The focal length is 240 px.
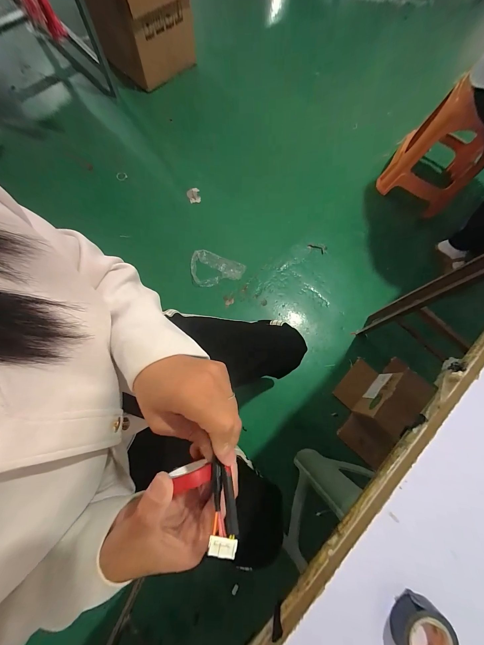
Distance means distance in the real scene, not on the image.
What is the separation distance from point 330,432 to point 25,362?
3.420 ft

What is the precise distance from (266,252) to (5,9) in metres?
2.218

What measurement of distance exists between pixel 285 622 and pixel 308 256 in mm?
1171

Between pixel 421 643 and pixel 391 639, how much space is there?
0.029 meters

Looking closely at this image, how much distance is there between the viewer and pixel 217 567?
2.900 feet

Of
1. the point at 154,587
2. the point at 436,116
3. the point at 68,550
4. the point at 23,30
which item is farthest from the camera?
the point at 23,30

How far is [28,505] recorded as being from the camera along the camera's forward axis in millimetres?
195

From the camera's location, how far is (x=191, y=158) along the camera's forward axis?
1396mm

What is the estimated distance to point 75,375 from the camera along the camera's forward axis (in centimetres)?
22.2

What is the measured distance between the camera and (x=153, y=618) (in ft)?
2.522

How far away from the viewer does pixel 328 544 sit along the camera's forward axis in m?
0.247

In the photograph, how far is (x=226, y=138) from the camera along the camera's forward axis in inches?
50.07

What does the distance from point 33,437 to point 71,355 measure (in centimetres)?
6.7

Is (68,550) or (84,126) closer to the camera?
(68,550)

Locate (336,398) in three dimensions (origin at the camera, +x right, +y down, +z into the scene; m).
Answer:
(0.398, 0.319, 1.017)

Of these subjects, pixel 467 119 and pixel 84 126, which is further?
pixel 84 126

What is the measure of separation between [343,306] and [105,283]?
1082mm

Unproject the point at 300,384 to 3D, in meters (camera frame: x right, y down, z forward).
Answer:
(0.246, 0.261, 1.024)

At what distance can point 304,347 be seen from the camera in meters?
0.643

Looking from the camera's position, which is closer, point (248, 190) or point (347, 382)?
point (347, 382)

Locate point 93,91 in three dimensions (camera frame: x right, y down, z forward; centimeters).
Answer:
(-86.5, -134.8, 143.6)

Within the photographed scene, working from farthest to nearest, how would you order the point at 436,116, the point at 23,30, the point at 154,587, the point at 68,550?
1. the point at 23,30
2. the point at 436,116
3. the point at 154,587
4. the point at 68,550

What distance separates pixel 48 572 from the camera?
0.210 metres
